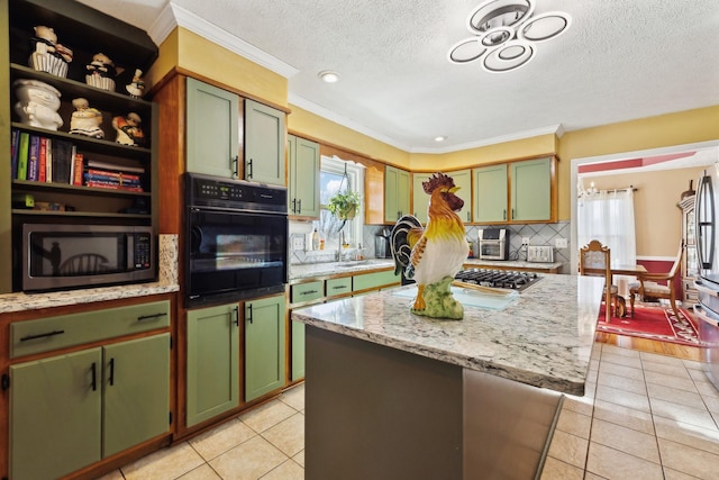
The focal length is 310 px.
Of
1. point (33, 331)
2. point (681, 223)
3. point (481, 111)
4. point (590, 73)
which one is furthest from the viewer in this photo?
point (681, 223)

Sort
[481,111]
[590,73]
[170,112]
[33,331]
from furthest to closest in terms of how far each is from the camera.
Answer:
[481,111] > [590,73] > [170,112] > [33,331]

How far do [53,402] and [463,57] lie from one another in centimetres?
302

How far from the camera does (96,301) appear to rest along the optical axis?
1522 millimetres

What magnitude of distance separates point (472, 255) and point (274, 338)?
317cm

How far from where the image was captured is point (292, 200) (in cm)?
278

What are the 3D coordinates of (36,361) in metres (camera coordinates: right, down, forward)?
(-1.46, 0.55, 1.38)

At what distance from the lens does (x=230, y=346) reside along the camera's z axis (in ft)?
6.54

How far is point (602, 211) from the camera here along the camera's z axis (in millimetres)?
6250

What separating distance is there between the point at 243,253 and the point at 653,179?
7.58 meters

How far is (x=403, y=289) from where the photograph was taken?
1.68 m

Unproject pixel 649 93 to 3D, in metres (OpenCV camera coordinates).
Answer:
(2.64, -1.33, 2.78)

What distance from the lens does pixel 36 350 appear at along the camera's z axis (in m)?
1.39

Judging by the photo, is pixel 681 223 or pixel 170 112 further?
pixel 681 223

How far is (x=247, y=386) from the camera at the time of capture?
2.08 m

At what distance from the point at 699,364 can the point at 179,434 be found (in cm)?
433

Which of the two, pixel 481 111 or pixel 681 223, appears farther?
pixel 681 223

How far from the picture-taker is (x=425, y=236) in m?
1.04

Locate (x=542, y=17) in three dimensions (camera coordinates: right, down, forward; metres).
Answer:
(1.01, -1.24, 1.70)

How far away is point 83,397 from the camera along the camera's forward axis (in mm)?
1494

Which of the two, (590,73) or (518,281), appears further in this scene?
(590,73)

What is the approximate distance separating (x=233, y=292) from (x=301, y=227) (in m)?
1.30

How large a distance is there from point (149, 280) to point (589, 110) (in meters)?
4.18
